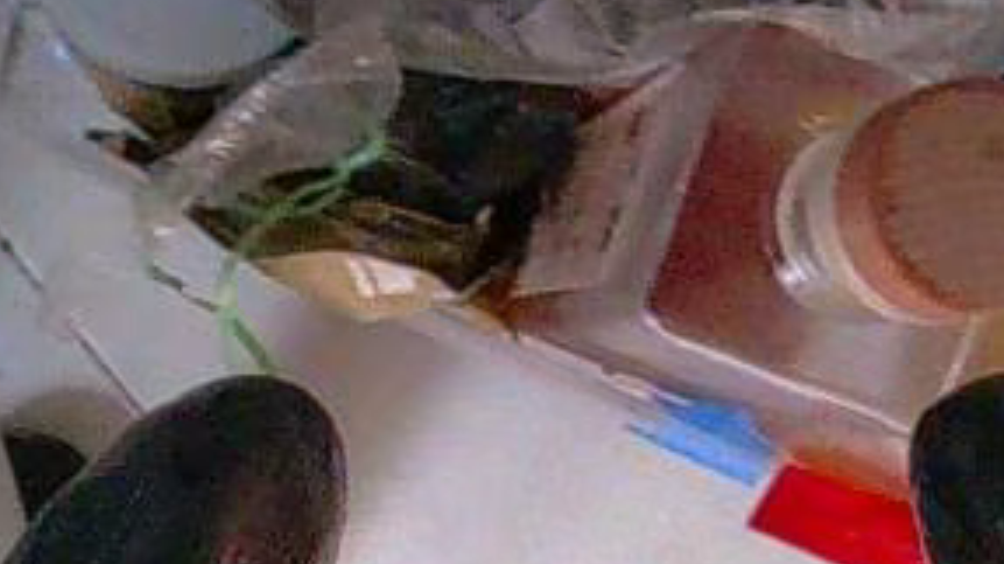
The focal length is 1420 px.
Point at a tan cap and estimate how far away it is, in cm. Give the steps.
Position in the image: (963, 176)
Opposite edges: (934, 89), (988, 307)
Apparent size = sqrt((988 - 934)^2 + (307 - 89)^2) = 225 px
Physical size ≈ 3.0 cm
Distance from the camera = focal length * physical size / apparent size = 1420 * 3.0 / 225 = 18.9 cm
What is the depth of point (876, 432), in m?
0.247
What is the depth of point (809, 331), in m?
0.234
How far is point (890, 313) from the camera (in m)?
0.204
